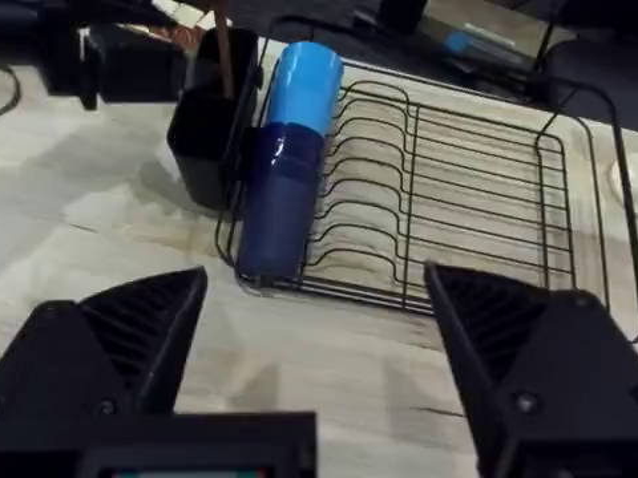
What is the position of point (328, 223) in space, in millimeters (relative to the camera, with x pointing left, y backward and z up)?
(-11, -540, 17)

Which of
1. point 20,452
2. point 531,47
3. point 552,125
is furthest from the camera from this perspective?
point 531,47

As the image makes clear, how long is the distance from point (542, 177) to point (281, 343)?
1.273 feet

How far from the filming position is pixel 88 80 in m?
0.355

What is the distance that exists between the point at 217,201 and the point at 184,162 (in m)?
0.074

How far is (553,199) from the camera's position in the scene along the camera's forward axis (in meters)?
0.601

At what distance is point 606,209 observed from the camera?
608mm

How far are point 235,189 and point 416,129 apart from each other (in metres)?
0.245

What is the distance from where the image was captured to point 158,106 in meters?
0.567

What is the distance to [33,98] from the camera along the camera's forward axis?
546mm

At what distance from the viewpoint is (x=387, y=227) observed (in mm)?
550

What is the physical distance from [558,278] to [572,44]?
106.7 centimetres

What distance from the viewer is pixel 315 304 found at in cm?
50.2

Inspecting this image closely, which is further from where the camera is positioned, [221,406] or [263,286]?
[263,286]

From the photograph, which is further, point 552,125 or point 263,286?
point 552,125

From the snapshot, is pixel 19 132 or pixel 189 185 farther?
pixel 19 132

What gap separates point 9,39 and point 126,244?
0.227m

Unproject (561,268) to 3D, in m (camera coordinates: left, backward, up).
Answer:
(-0.277, -0.562, -0.034)

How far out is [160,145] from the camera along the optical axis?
547mm

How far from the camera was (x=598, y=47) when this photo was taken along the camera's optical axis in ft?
4.453

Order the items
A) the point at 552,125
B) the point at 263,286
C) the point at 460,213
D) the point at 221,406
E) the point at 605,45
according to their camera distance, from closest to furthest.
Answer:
the point at 221,406 → the point at 263,286 → the point at 460,213 → the point at 552,125 → the point at 605,45

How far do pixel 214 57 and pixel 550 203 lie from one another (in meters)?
0.427

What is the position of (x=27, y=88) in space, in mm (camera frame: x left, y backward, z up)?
(336, -550, 174)
